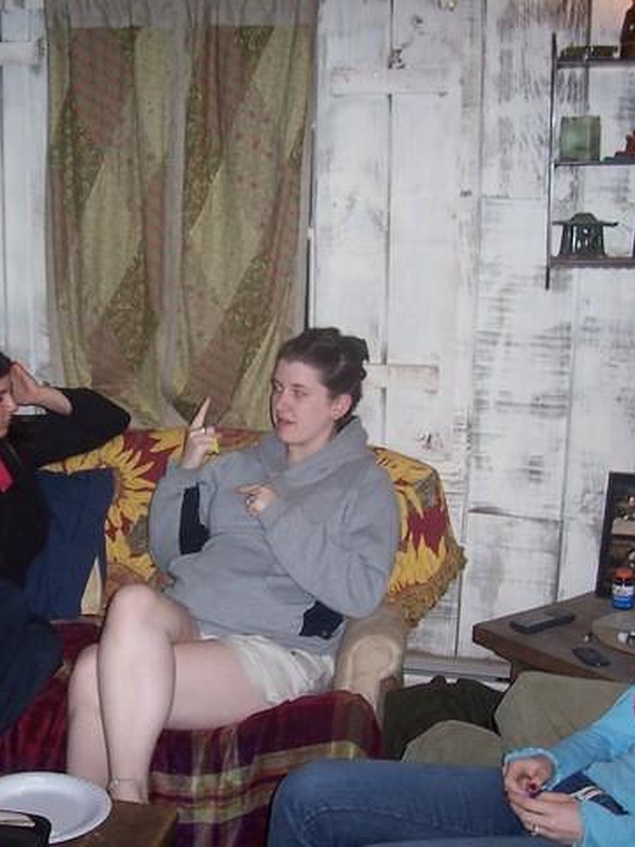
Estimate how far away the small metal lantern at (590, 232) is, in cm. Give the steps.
Opposite edges: (554, 223), (618, 223)
Real span ≈ 17.8 cm
Span in pixels = 618 − 554 = 64 px
Focal length ≈ 1210 px
Distance = focal length × real span ÷ span in pixels = 1210 × 17.8 ÷ 64 = 336.5 cm
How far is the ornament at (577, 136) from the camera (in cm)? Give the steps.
Opposite edges: (580, 114), (580, 163)
Real span ≈ 13.4 cm
Span in pixels = 163 − 114 = 49 px
Distance = focal length × real span ÷ span in pixels = 1210 × 13.4 ÷ 49 = 330.9 cm
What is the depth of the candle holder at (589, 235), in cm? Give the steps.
Opposite edges: (553, 223), (618, 223)
Real span ≈ 18.0 cm
Span in pixels = 618 − 553 = 65 px
Distance = focal length × real span ÷ span in pixels = 1210 × 18.0 ÷ 65 = 335.1 cm
